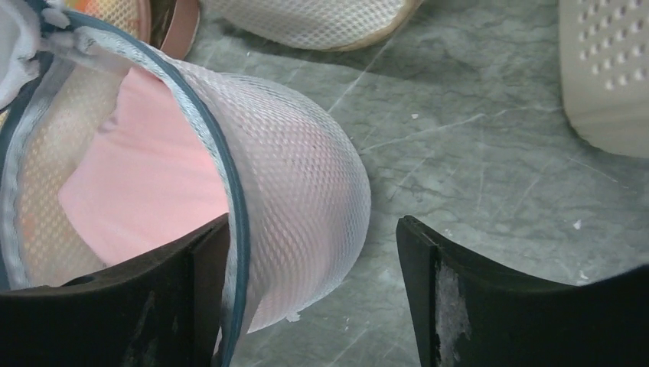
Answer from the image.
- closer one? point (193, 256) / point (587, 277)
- point (193, 256)
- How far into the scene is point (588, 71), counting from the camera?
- ~18.2 centimetres
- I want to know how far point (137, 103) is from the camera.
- ~14.5 centimetres
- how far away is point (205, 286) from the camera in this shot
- ~11.0 centimetres
